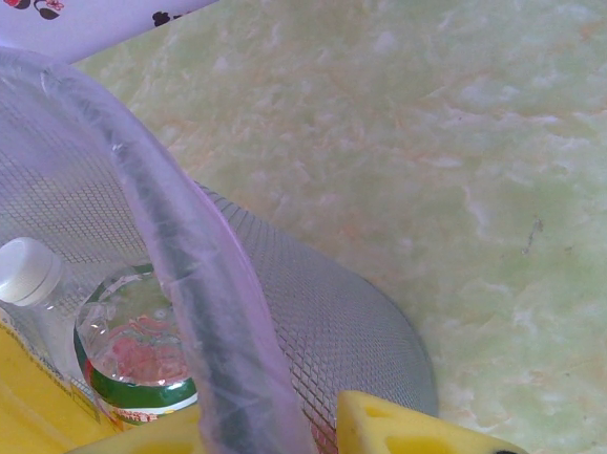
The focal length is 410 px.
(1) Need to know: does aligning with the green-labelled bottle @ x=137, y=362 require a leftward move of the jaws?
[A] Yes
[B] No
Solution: A
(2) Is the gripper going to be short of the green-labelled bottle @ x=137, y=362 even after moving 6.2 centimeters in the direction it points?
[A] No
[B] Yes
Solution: A
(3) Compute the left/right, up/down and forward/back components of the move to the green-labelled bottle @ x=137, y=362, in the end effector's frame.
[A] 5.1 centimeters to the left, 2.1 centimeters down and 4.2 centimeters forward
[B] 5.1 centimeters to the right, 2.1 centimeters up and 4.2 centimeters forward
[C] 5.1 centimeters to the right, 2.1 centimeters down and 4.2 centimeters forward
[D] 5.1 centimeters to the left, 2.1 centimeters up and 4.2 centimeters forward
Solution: A
